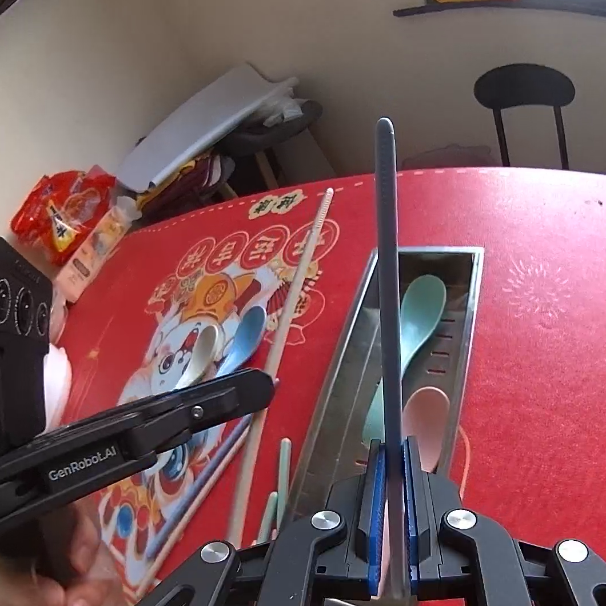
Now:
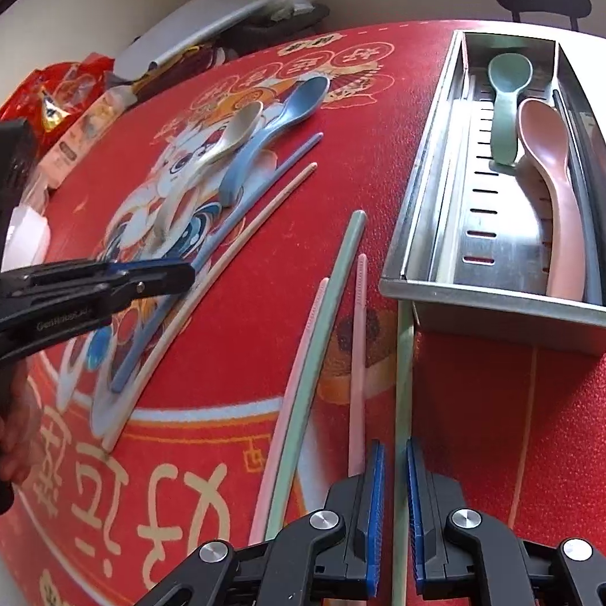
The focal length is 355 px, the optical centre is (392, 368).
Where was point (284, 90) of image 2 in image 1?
[242, 292]
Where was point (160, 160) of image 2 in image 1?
[151, 345]
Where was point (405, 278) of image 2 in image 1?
hidden
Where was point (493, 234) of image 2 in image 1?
hidden
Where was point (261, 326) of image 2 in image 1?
hidden
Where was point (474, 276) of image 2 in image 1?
hidden
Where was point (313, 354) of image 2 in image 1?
hidden
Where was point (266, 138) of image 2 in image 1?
hidden
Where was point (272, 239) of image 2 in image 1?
[226, 494]
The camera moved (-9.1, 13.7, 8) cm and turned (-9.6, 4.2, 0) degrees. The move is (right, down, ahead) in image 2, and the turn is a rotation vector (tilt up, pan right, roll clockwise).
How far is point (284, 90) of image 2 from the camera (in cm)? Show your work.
In image 1: (242, 292)
Lens distortion: too large to triangulate
Depth by eye ≈ 26.8 cm
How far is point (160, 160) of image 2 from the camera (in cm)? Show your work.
In image 1: (151, 345)
Lens distortion: too large to triangulate
Depth by eye ≈ 27.7 cm
